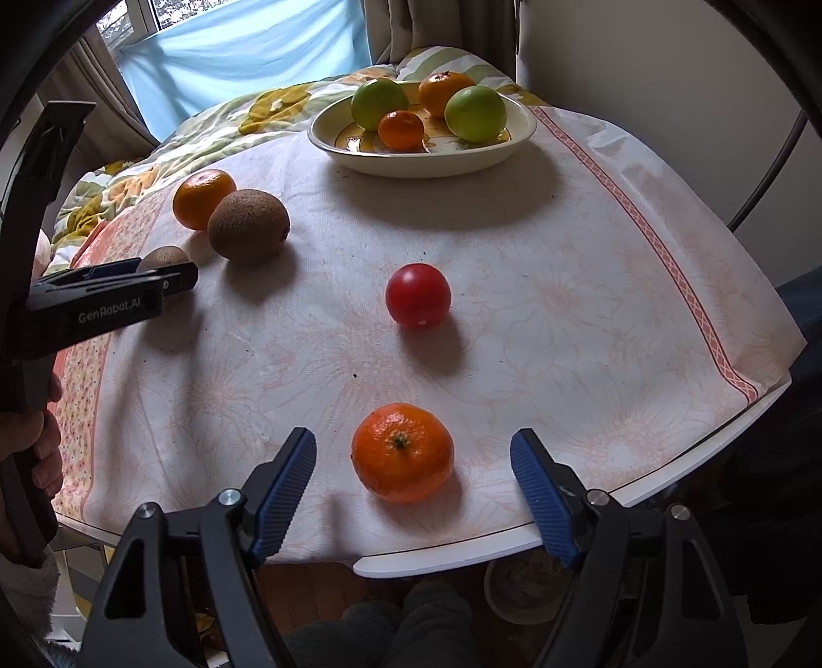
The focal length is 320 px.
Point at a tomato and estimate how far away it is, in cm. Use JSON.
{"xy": [417, 293], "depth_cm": 13.7}
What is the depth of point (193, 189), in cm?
17.8
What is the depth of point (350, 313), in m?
0.164
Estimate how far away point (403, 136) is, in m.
0.205
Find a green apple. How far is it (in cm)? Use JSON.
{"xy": [475, 110], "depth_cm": 18.8}
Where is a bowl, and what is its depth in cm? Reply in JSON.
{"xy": [446, 156], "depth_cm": 17.1}
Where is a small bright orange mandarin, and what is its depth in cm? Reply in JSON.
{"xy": [400, 446], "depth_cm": 10.1}
